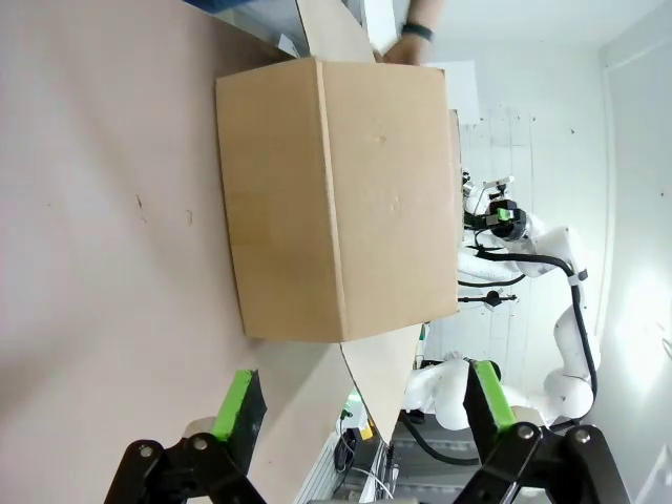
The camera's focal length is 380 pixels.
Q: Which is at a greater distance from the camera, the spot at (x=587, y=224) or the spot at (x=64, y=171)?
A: The spot at (x=587, y=224)
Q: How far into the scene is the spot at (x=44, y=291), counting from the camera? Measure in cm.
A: Roughly 16.4 cm
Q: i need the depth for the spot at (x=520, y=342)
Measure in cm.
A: Roughly 306.5 cm
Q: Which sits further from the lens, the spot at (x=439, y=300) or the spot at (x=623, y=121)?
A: The spot at (x=623, y=121)
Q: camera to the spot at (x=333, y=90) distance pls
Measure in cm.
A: Roughly 29.2 cm
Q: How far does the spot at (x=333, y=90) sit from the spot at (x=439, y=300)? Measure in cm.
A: Roughly 22.2 cm
